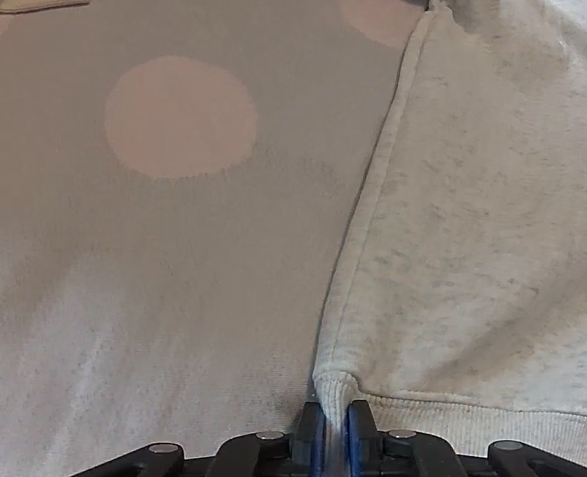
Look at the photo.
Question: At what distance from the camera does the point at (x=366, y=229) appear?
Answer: It's 7.3 in away.

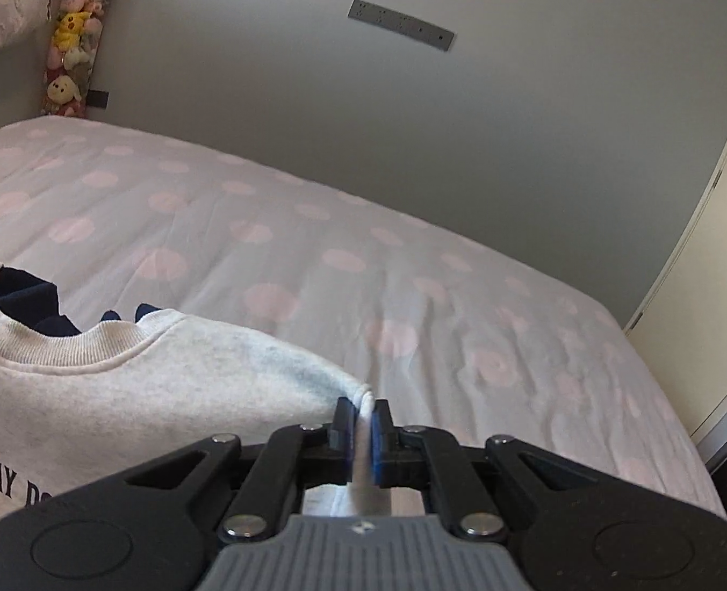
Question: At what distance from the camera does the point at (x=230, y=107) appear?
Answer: It's 59.4 in away.

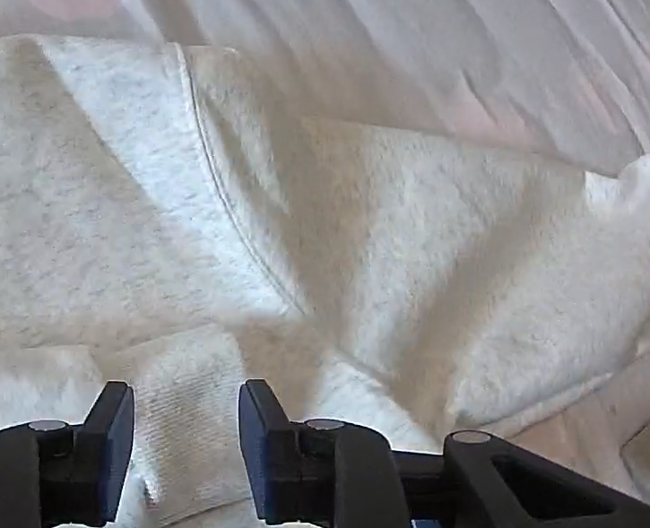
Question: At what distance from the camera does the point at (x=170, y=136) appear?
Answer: It's 9.9 in away.

